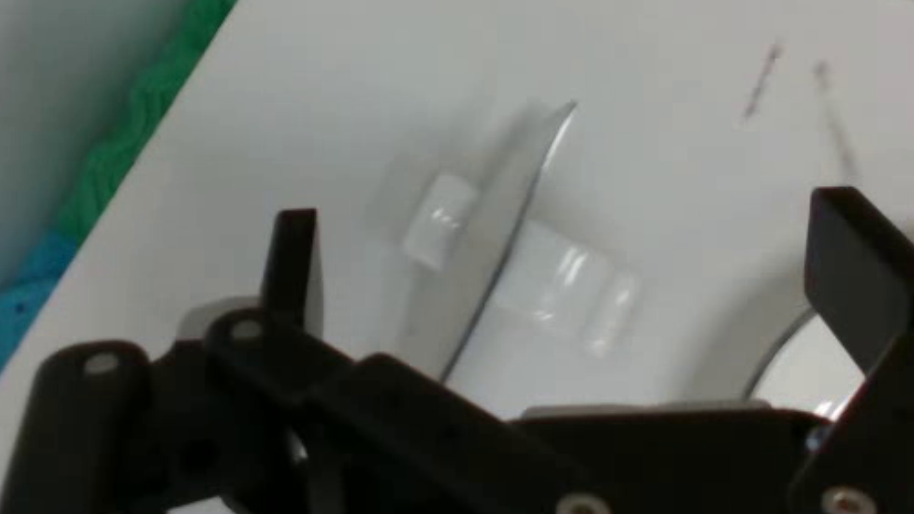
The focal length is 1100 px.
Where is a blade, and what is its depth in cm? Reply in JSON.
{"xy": [446, 308], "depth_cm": 38.2}
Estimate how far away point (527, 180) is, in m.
0.390
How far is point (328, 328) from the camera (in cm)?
38.8
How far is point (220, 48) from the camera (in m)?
0.421
